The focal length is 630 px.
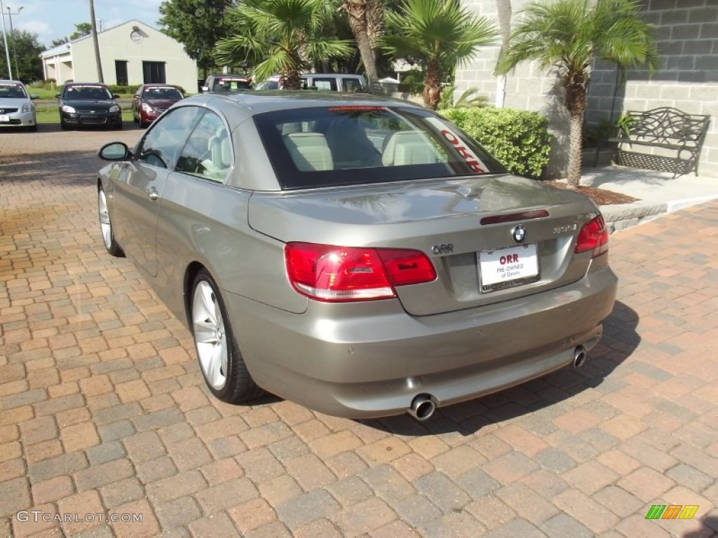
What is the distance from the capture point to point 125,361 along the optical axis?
3.99m

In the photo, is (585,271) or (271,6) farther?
(271,6)

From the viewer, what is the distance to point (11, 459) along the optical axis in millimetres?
2969

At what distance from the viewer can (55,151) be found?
14.9 m

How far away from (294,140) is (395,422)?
159 cm

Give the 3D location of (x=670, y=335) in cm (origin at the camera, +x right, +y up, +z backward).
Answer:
(220, -47, -445)

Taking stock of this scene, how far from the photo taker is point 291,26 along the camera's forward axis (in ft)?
33.8

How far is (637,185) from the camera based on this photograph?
8.93 meters

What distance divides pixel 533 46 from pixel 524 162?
5.40 feet

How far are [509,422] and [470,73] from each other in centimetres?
993

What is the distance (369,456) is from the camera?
9.93ft

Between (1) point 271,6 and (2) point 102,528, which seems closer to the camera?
(2) point 102,528

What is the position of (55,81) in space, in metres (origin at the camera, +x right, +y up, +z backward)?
(-31.20, 19.25, -64.69)

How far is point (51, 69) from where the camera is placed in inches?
2630

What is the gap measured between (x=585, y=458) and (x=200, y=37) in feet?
150

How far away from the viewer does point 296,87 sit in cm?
1101

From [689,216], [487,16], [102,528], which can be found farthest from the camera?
[487,16]

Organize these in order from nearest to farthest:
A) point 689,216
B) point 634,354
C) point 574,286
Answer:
point 574,286 → point 634,354 → point 689,216

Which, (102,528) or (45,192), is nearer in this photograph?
(102,528)

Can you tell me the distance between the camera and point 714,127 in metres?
9.58

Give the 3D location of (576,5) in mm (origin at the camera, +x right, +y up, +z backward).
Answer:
(2498, 3020, -7230)

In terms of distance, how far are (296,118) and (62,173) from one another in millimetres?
9589

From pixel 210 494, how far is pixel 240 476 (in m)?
0.17
